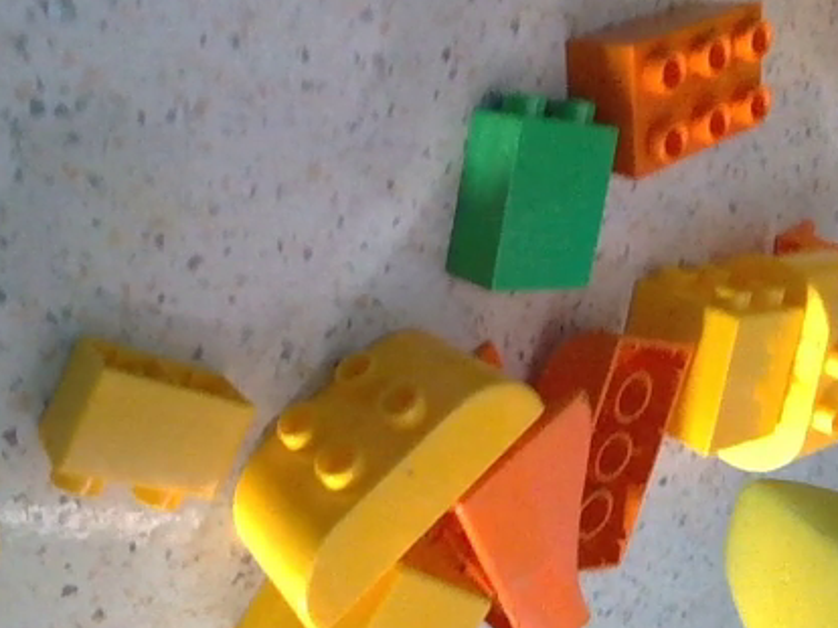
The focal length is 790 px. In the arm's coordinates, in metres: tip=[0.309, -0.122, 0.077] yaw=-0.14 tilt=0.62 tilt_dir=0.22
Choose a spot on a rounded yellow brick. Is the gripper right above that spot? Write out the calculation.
Rounded yellow brick: at (377, 462)
Where the gripper would land: (157, 332)
Error right in the picture ≈ 0.031 m
Error up in the picture ≈ -0.023 m
Picture right, in the arm's axes = (cos(yaw), sin(yaw)) = (cos(-0.14), sin(-0.14)) = (0.990, -0.140)
Picture up, in the arm's axes = (-sin(yaw), cos(yaw)) = (0.140, 0.990)
Move = error right · picture right + error up · picture up = 0.031 · (0.990, -0.140) + (-0.023) · (0.140, 0.990) = (0.027, -0.027) m
Target = tip + move = (0.309, -0.122) + (0.027, -0.027) = (0.336, -0.149) m
Distance to move = √(0.027² + (-0.027)²) = 0.038 m
Lined up (within 0.02 m)? 0.038 ≥ 0.02, so no
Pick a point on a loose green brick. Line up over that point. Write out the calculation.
Loose green brick: at (533, 193)
Where the gripper would land: (157, 332)
Error right in the picture ≈ 0.079 m
Error up in the picture ≈ 0.020 m
Picture right, in the arm's axes = (cos(yaw), sin(yaw)) = (cos(-0.14), sin(-0.14)) = (0.990, -0.140)
Picture up, in the arm's axes = (-sin(yaw), cos(yaw)) = (0.140, 0.990)
Move = error right · picture right + error up · picture up = 0.079 · (0.990, -0.140) + 0.020 · (0.140, 0.990) = (0.081, 0.009) m
Target = tip + move = (0.309, -0.122) + (0.081, 0.009) = (0.390, -0.113) m
Distance to move = √(0.081² + 0.009²) = 0.081 m
Already lined up (within 0.02 m)? 0.081 ≥ 0.02, so no
